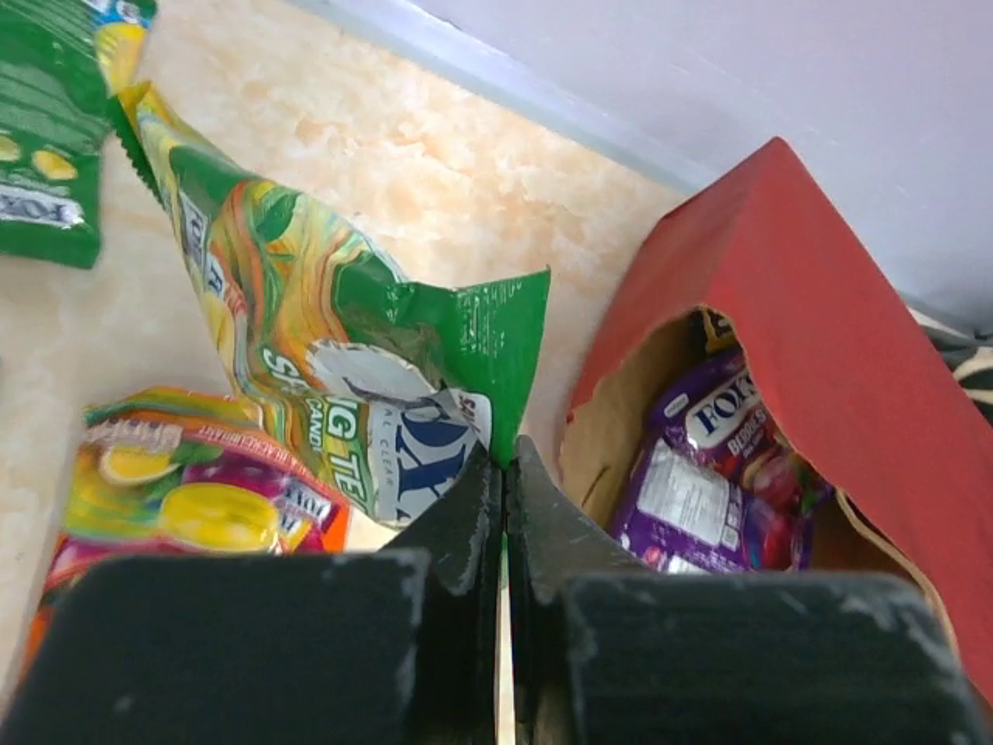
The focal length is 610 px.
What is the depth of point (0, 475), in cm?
26.9
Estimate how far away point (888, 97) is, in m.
0.478
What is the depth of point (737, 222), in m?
0.336
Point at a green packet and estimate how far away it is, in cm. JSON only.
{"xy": [70, 53], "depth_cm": 29.6}
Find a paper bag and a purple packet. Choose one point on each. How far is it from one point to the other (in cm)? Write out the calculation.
Paper bag: pixel (857, 387), depth ≈ 35.6 cm
Purple packet: pixel (711, 418), depth ≈ 45.3 cm
Offset in the image plane ≈ 5.9 cm
Depth offset = 45.3 − 35.6 = 9.7 cm
Total distance = √(offset in the image plane² + depth offset²) = √(5.9² + 9.7²) = 11.4 cm
